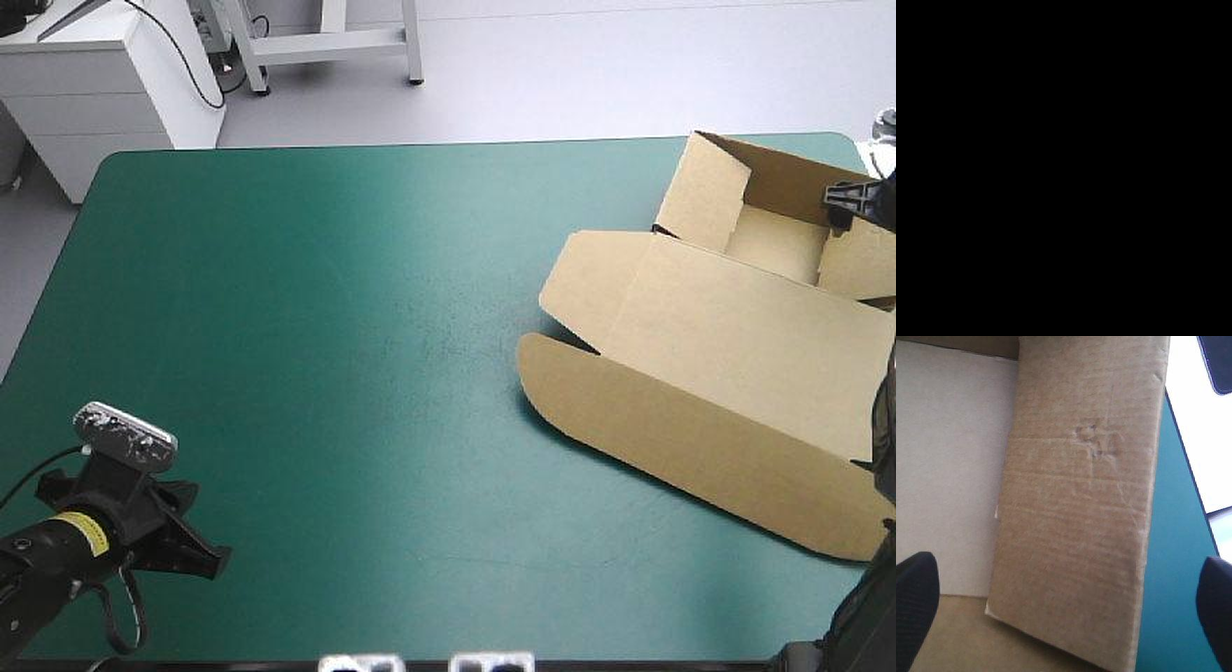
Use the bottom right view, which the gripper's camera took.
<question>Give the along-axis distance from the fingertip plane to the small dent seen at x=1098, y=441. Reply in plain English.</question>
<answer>Along where the gripper points, the separation between its tips and the small dent seen at x=1098, y=441 is 8.2 cm.</answer>
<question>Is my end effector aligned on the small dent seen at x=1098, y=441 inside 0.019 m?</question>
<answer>no</answer>
